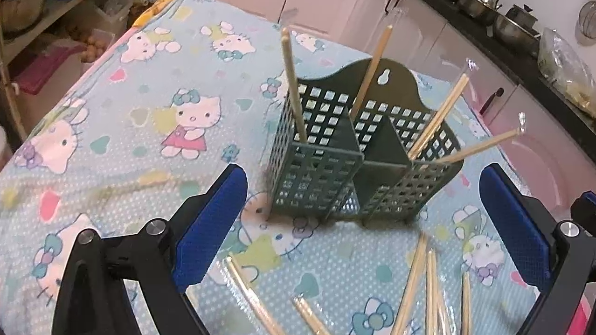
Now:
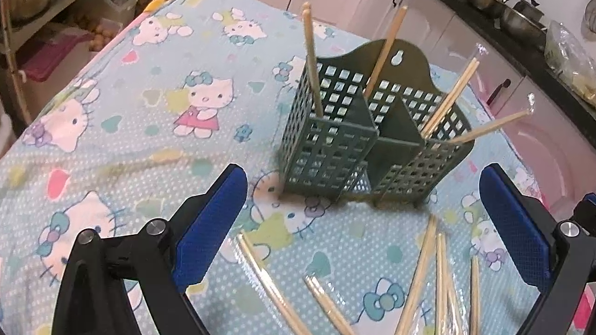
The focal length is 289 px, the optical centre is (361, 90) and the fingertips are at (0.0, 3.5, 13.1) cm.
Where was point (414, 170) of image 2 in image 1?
[403, 190]
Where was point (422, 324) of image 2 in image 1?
out of view
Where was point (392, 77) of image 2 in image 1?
[379, 96]
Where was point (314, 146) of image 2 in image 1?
[299, 169]
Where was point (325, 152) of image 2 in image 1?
[311, 175]
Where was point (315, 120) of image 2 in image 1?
[298, 145]
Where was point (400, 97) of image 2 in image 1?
[387, 116]
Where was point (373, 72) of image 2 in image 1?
[359, 93]
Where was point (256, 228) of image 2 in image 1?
[244, 250]
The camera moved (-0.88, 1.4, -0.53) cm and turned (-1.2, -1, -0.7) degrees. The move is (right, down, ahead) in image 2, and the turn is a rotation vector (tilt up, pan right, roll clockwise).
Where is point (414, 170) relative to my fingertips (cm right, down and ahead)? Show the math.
Match in image 1: (403, 190)
Lens distortion: too large to triangulate
Depth ≈ 28.3 cm
Right of the camera ≈ 5.5 cm
Down from the camera ≈ 8.2 cm
From the fingertips = (right, down, depth) - fingertips = (5.5, 8.2, 28.3) - (0.0, 3.5, 13.1) = (5.5, 4.7, 15.2) cm
Would the fingertips close on that exact spot? no
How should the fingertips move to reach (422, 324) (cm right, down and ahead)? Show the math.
Match in image 1: out of view, so can't triangulate
Depth ≈ 19.6 cm
Right of the camera ≈ 5.7 cm
Down from the camera ≈ 21.6 cm
From the fingertips = (right, down, depth) - fingertips = (5.7, 21.6, 19.6) - (0.0, 3.5, 13.1) = (5.7, 18.1, 6.5) cm
Would the fingertips close on that exact spot? no
